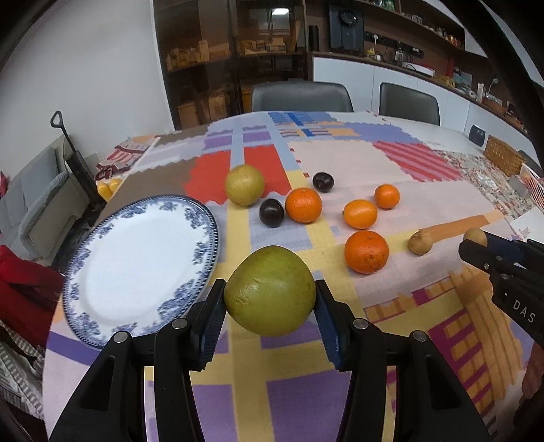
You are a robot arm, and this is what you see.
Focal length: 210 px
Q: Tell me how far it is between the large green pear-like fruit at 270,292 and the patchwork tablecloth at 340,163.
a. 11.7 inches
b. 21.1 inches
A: a
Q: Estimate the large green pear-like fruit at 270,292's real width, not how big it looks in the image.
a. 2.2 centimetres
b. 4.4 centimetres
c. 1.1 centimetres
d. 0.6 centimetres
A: b
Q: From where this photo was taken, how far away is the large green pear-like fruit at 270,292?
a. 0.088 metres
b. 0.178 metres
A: a
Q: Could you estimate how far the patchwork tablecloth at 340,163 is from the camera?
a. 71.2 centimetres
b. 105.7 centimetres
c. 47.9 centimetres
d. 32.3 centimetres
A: d
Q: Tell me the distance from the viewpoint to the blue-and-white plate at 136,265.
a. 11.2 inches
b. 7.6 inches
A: b
